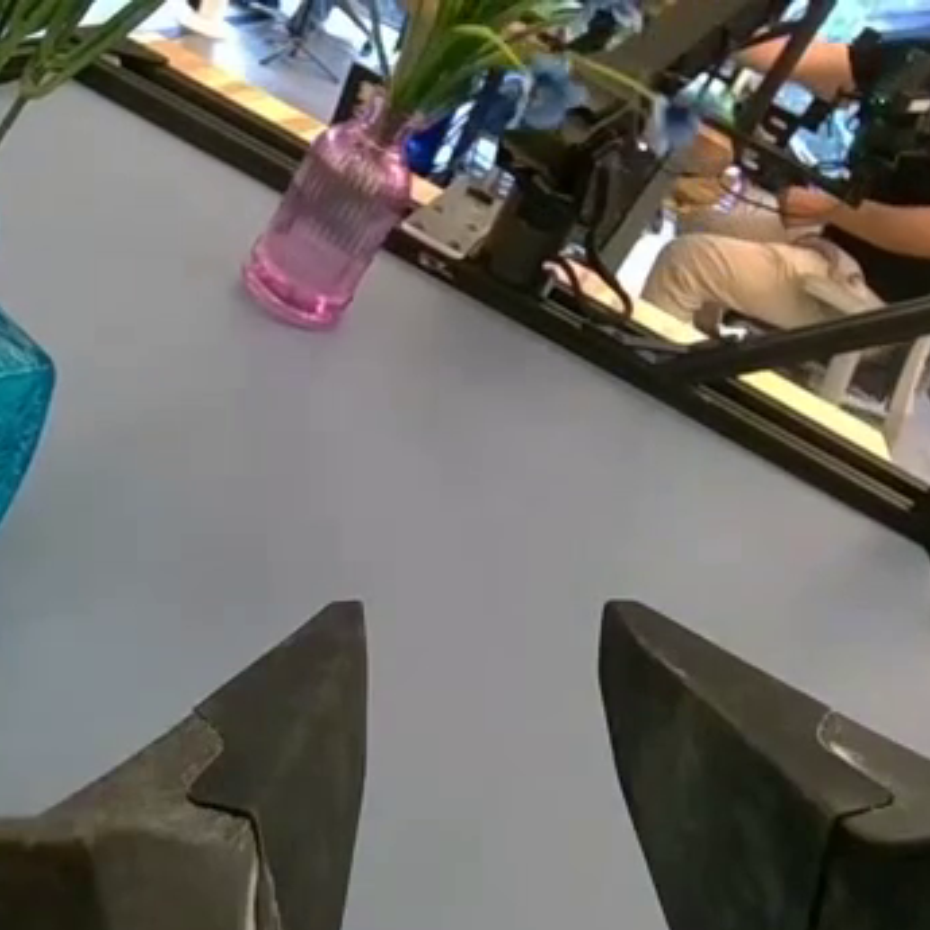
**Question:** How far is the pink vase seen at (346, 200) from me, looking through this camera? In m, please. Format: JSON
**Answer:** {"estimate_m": 0.451}

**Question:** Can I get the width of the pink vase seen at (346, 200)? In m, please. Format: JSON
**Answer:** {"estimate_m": 0.056}

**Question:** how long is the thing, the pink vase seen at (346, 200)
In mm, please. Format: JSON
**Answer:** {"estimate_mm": 119}

